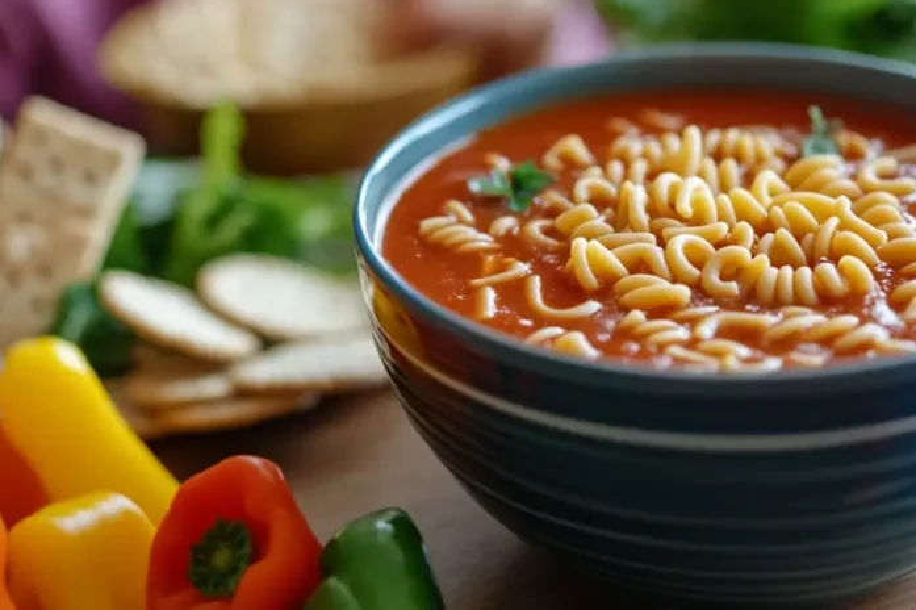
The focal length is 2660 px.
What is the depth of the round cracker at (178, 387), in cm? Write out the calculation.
Endpoints: (122, 390), (234, 387)
Real size ≈ 2.7 cm
Size in pixels = √((234 - 122)² + (390 - 387)²) = 112 px
Depth = focal length · real size / size in pixels = 2660 · 2.7 / 112 = 64.1 cm
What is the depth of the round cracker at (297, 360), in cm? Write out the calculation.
Endpoints: (229, 379), (380, 358)
Real size ≈ 3.7 cm
Size in pixels = √((380 - 229)² + (379 - 358)²) = 152 px
Depth = focal length · real size / size in pixels = 2660 · 3.7 / 152 = 64.8 cm
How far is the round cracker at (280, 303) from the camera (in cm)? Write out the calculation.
Endpoints: (196, 281), (365, 319)
Real size ≈ 4.4 cm
Size in pixels = √((365 - 196)² + (319 - 281)²) = 173 px
Depth = focal length · real size / size in pixels = 2660 · 4.4 / 173 = 67.7 cm
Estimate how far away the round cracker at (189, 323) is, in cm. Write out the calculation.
Endpoints: (97, 289), (259, 348)
Real size ≈ 4.2 cm
Size in pixels = √((259 - 97)² + (348 - 289)²) = 172 px
Depth = focal length · real size / size in pixels = 2660 · 4.2 / 172 = 65.0 cm
